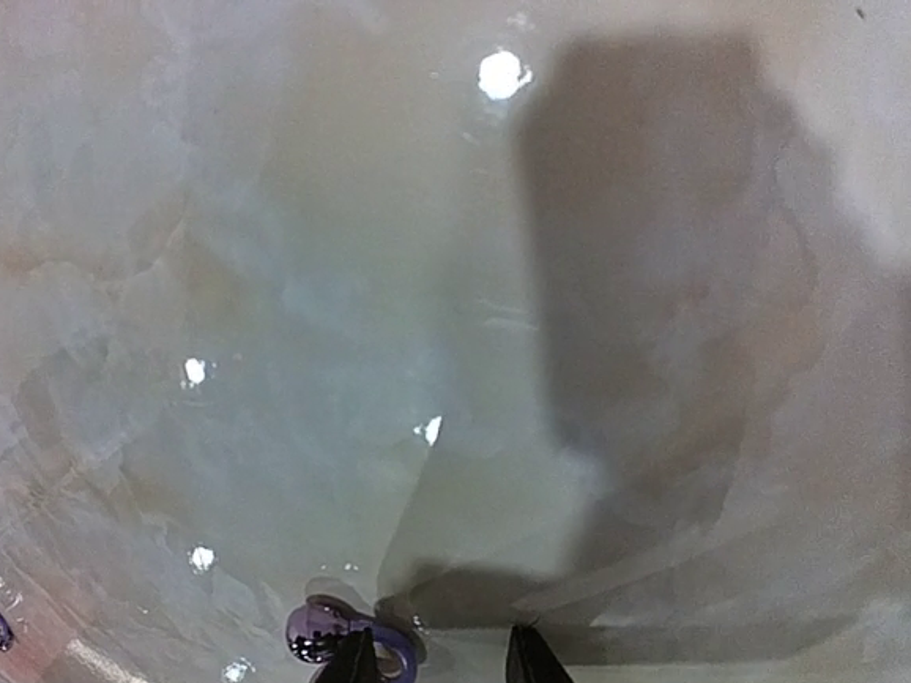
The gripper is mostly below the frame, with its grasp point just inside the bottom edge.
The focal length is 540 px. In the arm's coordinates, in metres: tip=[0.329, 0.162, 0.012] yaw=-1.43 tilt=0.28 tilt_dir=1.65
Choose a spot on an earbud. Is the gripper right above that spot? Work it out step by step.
Earbud: at (325, 633)
Where the gripper would land: (447, 633)
Offset right in the picture: about -0.025 m
Offset up in the picture: about -0.004 m
Picture right, in the arm's axes = (cos(yaw), sin(yaw)) = (cos(-1.43), sin(-1.43)) = (0.140, -0.990)
Picture up, in the arm's axes = (-sin(yaw), cos(yaw)) = (0.990, 0.140)
Move = offset right * picture right + offset up * picture up = -0.025 * (0.140, -0.990) + (-0.004) * (0.990, 0.140) = (-0.007, 0.024) m
Target = tip + move = (0.329, 0.162) + (-0.007, 0.024) = (0.322, 0.186) m
Length of the move = sqrt((-0.007)^2 + 0.024^2) = 0.025 m
Lined up (within 0.02 m)? 0.025 >= 0.02, so no
